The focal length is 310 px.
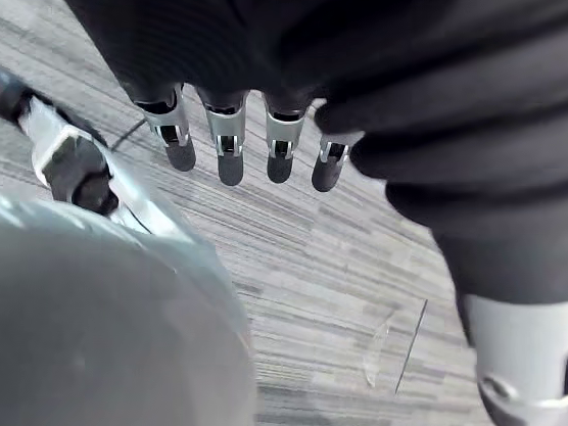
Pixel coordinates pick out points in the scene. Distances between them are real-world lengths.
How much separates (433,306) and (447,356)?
0.205 meters

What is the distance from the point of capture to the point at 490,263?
81mm

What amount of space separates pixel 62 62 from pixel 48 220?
49.9 cm

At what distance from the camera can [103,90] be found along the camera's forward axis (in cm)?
53.0

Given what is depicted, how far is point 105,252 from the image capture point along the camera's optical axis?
149 millimetres

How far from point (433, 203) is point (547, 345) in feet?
0.197

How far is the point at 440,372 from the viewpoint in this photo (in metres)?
0.991

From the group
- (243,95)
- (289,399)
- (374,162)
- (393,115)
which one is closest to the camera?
(393,115)

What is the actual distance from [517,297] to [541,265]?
0.57 inches

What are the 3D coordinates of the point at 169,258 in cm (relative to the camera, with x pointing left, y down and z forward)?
(6.7, 2.7, 18.0)

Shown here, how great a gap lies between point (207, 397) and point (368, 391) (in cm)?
86.2

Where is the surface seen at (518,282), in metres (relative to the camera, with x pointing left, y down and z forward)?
(-0.063, 0.019, 0.081)

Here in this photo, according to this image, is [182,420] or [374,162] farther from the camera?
[182,420]

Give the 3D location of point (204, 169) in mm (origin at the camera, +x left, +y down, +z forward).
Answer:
(156, -86, 616)

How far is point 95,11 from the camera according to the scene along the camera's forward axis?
0.069 metres

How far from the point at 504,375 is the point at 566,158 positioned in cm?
8.7

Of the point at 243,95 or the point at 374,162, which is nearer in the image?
the point at 374,162

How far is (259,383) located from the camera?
70.7cm

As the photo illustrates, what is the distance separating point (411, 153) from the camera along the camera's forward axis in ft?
0.236

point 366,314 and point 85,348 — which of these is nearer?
point 85,348

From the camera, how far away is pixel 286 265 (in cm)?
71.1

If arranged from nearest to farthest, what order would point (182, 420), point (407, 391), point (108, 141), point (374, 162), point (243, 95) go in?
point (374, 162), point (243, 95), point (182, 420), point (108, 141), point (407, 391)

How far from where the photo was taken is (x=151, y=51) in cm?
7.9
